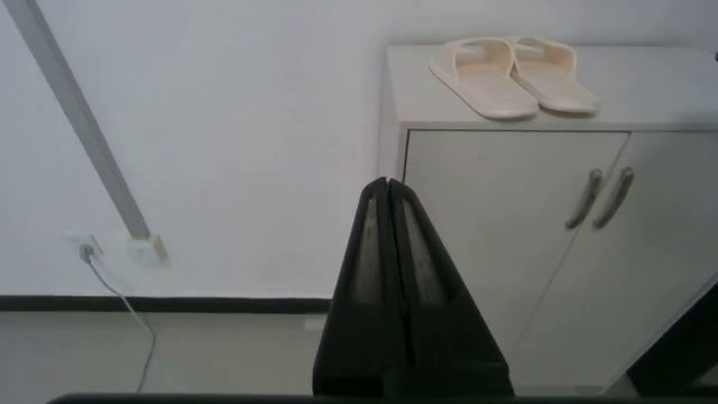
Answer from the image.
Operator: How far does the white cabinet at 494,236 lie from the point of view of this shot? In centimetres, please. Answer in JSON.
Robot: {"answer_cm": 38.5}
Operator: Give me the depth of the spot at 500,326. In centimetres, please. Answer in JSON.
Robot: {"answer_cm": 50.3}
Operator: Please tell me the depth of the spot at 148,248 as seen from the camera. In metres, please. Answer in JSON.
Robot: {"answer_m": 0.662}
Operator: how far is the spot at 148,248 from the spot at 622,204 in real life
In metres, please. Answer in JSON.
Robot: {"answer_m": 0.717}
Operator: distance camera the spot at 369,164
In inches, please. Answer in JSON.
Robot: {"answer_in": 22.8}
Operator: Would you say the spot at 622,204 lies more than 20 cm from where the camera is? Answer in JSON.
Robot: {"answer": true}
